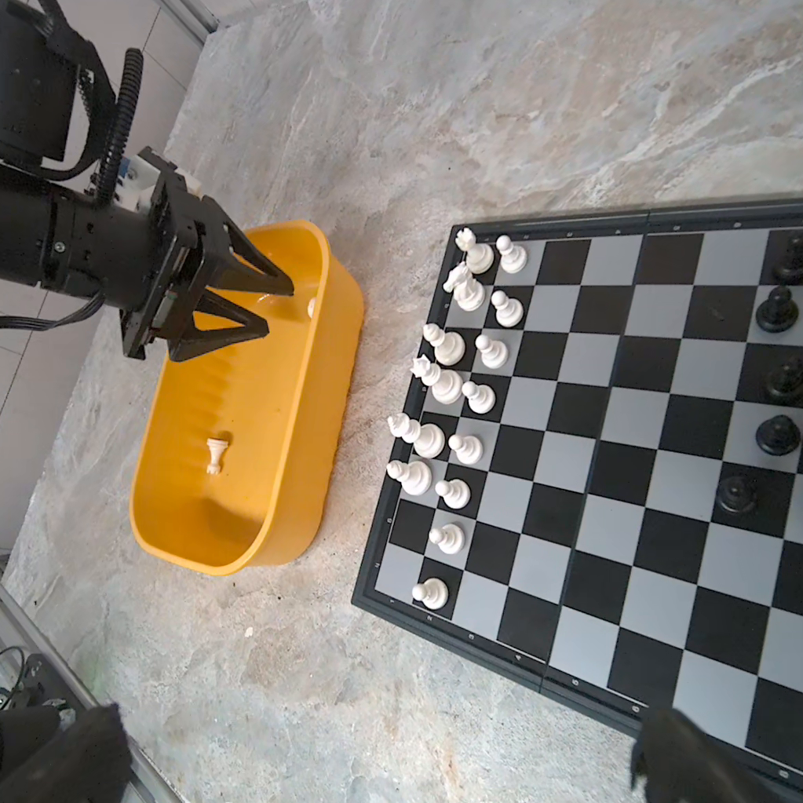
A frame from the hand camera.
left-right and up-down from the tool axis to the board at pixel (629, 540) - 5.0 inches to the right / 2.8 inches down
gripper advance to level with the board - 5.8 inches
